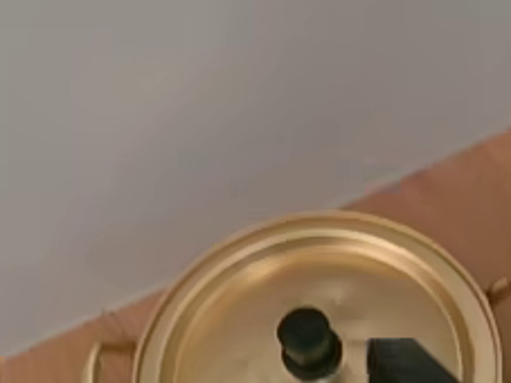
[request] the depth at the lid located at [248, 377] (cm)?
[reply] 40.0
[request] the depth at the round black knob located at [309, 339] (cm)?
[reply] 37.9
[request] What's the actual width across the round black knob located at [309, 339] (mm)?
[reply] 26
